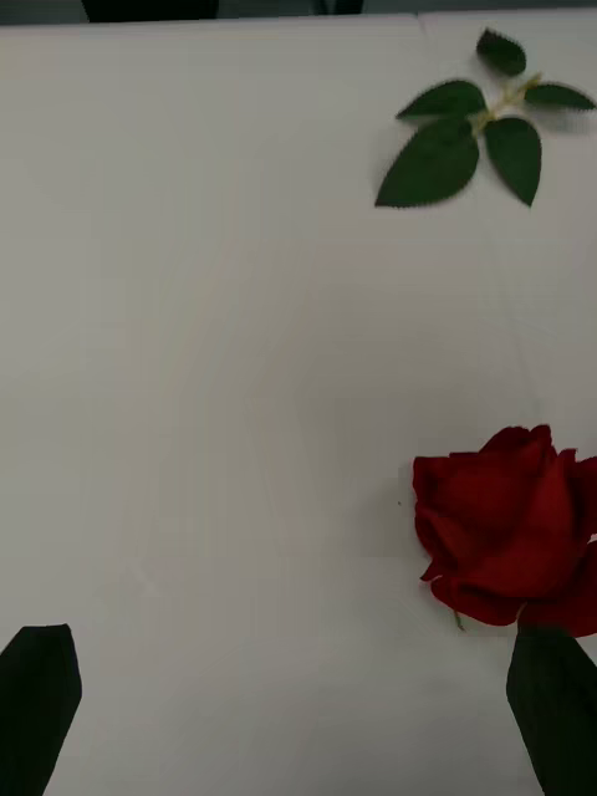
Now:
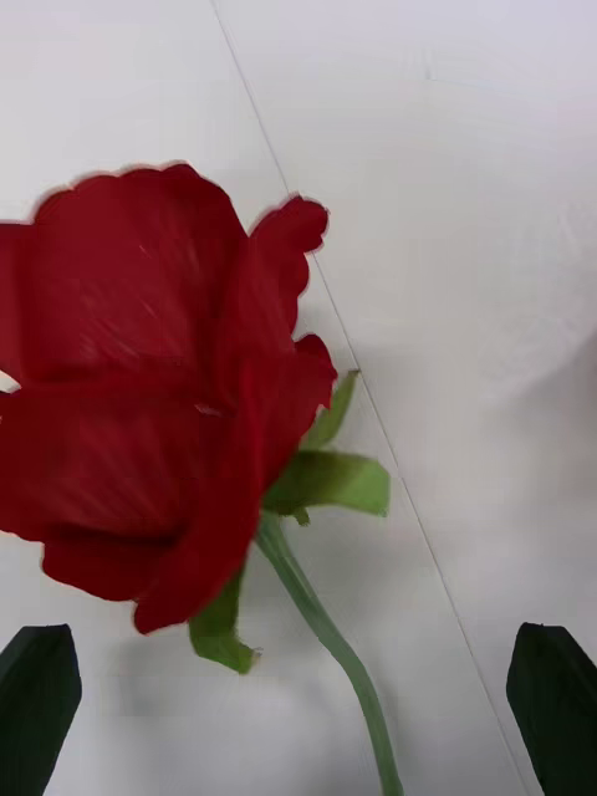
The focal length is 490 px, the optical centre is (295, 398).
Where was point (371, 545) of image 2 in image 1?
hidden
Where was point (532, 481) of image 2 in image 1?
out of view
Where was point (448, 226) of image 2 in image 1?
out of view
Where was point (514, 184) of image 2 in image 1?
out of view
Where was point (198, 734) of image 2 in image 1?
[465, 704]
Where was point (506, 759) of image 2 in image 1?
out of view
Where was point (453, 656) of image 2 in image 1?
out of view
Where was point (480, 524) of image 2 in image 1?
out of view
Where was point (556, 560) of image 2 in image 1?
out of view
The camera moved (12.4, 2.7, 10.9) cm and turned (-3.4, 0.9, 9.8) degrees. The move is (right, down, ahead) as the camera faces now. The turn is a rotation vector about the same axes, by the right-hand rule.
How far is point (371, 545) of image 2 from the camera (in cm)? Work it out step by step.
In image 1: hidden, so can't triangulate
Depth ≈ 14.0 cm
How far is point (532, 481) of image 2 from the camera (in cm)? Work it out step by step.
In image 1: out of view, so can't triangulate
Depth ≈ 14.9 cm
